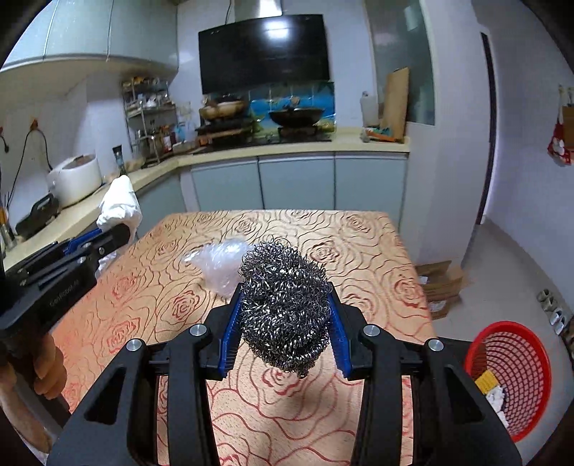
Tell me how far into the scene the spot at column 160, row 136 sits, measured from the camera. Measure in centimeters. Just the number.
112
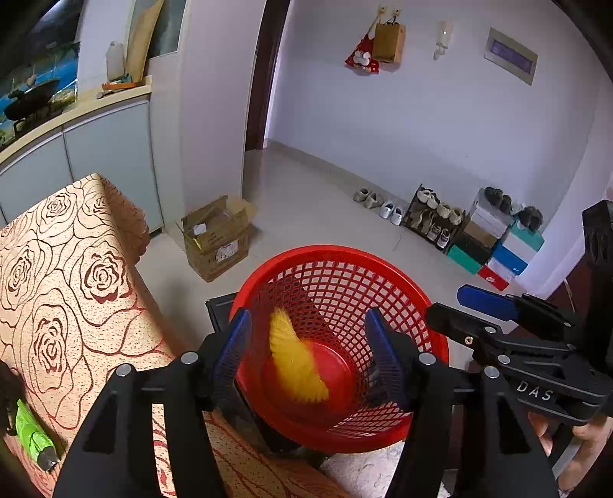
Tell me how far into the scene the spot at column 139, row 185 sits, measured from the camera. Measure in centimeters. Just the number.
83
